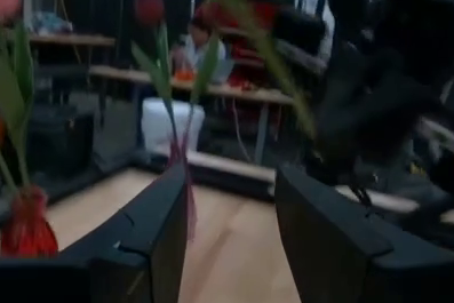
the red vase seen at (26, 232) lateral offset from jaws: 7.0 inches to the left
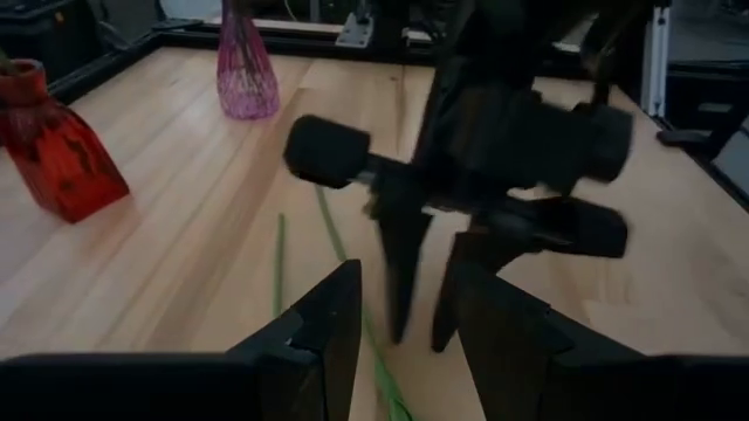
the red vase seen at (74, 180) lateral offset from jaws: 9.8 inches to the left
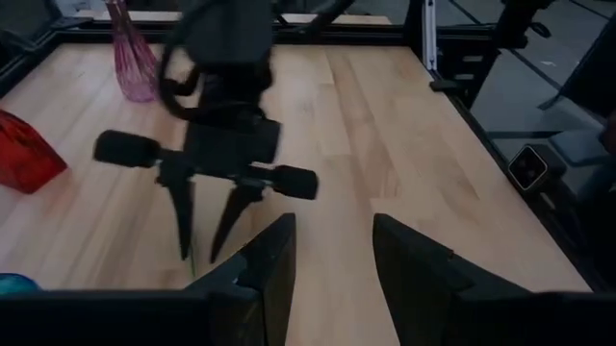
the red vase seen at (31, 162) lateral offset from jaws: 12.9 inches to the left
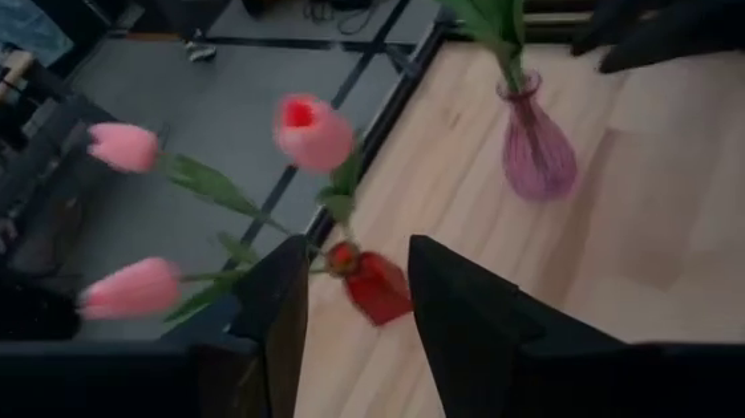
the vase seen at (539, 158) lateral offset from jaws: 7.8 inches to the right
